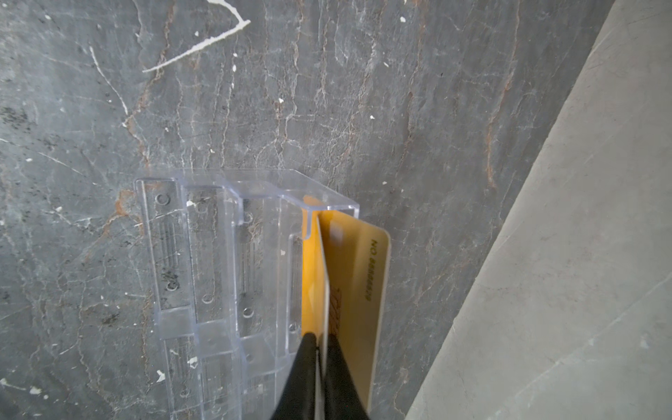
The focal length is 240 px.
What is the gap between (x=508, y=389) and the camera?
0.954 ft

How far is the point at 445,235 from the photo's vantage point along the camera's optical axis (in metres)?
0.28

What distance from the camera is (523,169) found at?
0.995 feet

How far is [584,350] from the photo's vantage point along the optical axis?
250mm

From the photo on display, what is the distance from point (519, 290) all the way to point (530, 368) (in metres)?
0.08

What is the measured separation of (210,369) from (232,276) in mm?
86

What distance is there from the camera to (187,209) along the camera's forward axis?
16.4cm

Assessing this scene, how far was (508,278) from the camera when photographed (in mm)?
320

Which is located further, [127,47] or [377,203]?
[377,203]

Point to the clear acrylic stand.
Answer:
(218, 255)

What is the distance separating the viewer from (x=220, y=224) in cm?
17.5

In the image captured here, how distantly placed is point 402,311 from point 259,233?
204 millimetres

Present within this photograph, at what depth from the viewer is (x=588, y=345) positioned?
24.8 cm

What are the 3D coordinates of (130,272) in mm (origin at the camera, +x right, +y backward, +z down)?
(-133, -161, 40)

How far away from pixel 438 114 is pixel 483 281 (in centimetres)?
24.5

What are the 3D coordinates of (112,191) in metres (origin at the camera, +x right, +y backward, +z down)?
(-0.130, -0.145, -0.011)

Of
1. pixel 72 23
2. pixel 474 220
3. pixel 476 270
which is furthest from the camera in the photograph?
pixel 476 270

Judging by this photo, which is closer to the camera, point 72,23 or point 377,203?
point 72,23
